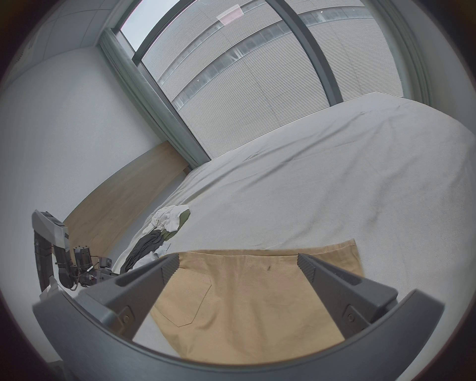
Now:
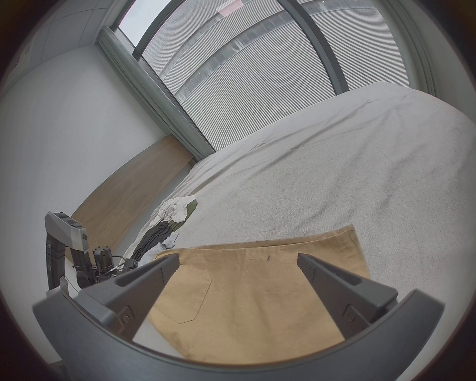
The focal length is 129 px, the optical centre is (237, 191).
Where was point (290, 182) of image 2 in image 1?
[280, 196]
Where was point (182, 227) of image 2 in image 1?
[175, 237]
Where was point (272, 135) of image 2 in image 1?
[266, 146]
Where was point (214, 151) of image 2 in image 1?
[209, 159]
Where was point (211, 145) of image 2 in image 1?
[206, 153]
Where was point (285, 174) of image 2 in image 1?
[276, 187]
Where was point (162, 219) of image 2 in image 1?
[155, 228]
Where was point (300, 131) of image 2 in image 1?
[293, 143]
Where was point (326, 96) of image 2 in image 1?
[321, 107]
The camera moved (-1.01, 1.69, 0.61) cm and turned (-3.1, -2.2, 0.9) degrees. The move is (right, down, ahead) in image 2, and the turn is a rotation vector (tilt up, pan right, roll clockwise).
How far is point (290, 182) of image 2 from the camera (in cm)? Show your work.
Match in image 1: (280, 196)
Lens distortion: small
Without the rotation = (280, 196) rotated by (3.1, 2.2, -0.9) degrees = (286, 188)
Parallax in y = 188 - 182 = 6 px, too small to triangulate
Depth ~ 31.7 cm
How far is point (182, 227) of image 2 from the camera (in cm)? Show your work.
Match in image 1: (175, 237)
Lens distortion: too large to triangulate
Depth ~ 49.6 cm
